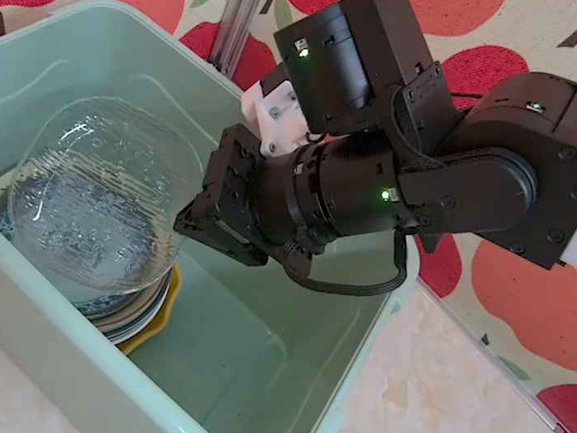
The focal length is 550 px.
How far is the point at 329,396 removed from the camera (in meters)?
0.348

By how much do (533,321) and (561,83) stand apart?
0.501m

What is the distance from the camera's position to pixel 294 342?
0.569 meters

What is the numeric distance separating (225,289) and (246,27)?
40.8cm

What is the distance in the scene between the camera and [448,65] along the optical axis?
0.669m

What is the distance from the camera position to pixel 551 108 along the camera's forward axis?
0.263 meters

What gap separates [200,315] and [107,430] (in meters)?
0.176

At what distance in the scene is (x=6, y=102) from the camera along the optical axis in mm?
433

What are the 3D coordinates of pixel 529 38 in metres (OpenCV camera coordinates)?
(0.241, -0.173, 0.608)

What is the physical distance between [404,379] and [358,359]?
0.280 m

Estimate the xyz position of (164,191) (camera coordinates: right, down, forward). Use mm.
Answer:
(-135, -25, 566)

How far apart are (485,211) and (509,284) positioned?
50.4cm

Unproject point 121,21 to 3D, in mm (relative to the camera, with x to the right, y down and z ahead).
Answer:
(-157, -168, 484)

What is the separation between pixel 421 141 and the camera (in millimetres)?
278

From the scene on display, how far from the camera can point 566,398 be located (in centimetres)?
73.5

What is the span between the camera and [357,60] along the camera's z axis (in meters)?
0.280

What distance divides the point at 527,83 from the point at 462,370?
0.453 m

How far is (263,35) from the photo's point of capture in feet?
2.674
